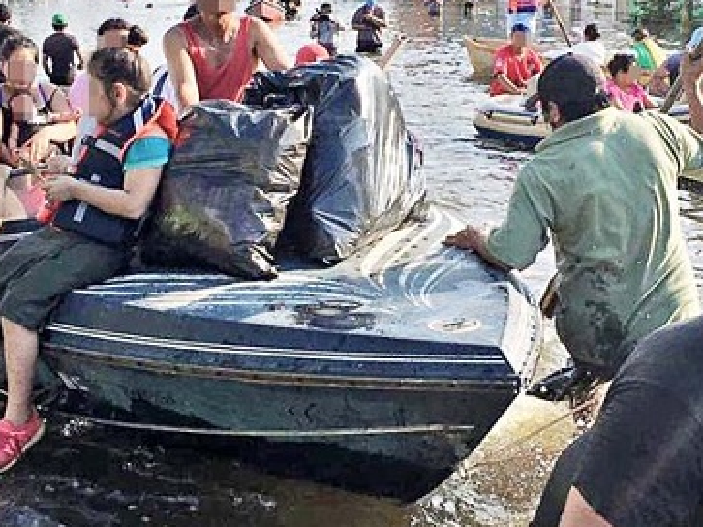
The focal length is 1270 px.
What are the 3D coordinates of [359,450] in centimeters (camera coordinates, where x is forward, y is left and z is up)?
(467, -3, -68)

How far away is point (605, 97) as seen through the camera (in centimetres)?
449

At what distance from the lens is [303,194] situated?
5361mm

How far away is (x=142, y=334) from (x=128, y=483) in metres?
0.94

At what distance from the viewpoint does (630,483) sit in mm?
2013

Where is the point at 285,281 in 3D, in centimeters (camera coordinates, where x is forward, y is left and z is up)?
(503, 26, -7)

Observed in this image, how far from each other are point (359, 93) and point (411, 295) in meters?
1.07

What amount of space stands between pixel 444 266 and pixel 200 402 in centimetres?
121

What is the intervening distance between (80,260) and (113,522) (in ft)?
3.45

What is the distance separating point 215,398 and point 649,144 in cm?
184

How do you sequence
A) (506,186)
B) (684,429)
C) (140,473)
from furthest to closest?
(506,186)
(140,473)
(684,429)

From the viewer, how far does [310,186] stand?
5365 millimetres

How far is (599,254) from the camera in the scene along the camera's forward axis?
451 centimetres

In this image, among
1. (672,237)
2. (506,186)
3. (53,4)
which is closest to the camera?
(672,237)

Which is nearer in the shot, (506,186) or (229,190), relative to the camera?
(229,190)

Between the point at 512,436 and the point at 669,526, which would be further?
the point at 512,436

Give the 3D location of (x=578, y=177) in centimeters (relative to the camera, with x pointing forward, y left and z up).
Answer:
(439, -78, 30)

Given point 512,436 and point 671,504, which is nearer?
point 671,504

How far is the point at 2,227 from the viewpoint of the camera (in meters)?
6.11

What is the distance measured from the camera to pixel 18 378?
5.10 m

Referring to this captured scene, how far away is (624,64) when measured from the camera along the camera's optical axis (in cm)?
914

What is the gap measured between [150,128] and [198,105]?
0.32 meters

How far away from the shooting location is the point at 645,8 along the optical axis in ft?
116
